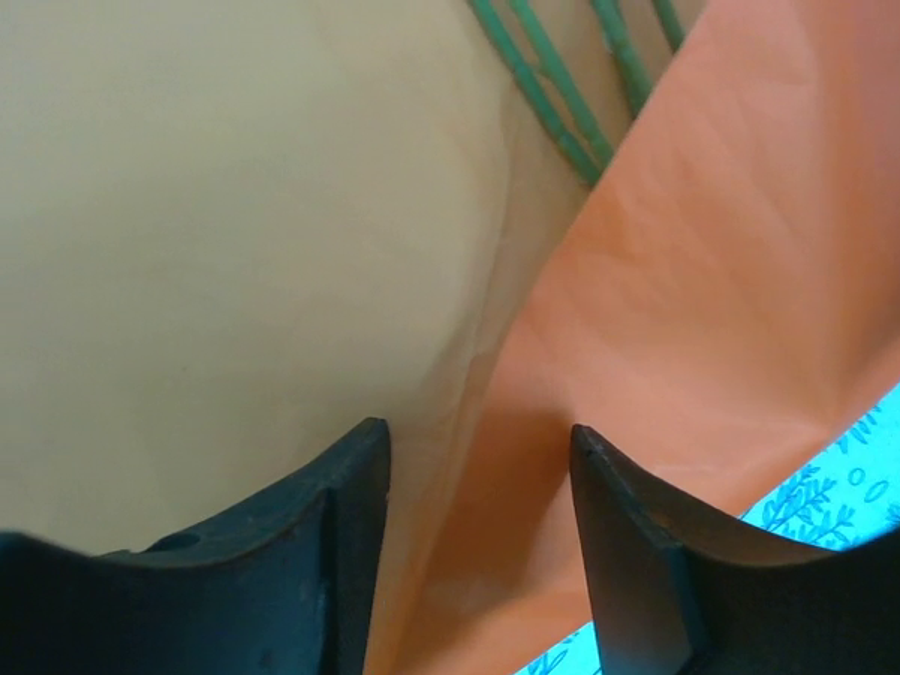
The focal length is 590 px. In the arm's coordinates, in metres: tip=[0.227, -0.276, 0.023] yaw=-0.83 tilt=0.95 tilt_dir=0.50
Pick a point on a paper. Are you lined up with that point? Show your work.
Paper: pixel (749, 225)
Where the gripper would land if it went straight down: (469, 431)
Error right in the image ≈ 0.089 m
Error up in the image ≈ 0.061 m
Image right, in the arm's axes = (cos(yaw), sin(yaw)) = (cos(-0.83), sin(-0.83)) = (0.675, -0.738)
Image up, in the arm's axes = (-sin(yaw), cos(yaw)) = (0.738, 0.675)
Move = error right * image right + error up * image up = 0.089 * (0.675, -0.738) + 0.061 * (0.738, 0.675) = (0.105, -0.025) m
New position = tip + move = (0.227, -0.276) + (0.105, -0.025) = (0.332, -0.301) m
Length of the move = sqrt(0.105^2 + (-0.025)^2) = 0.108 m
Lined up (within 0.02 m)? 0.108 >= 0.02, so no
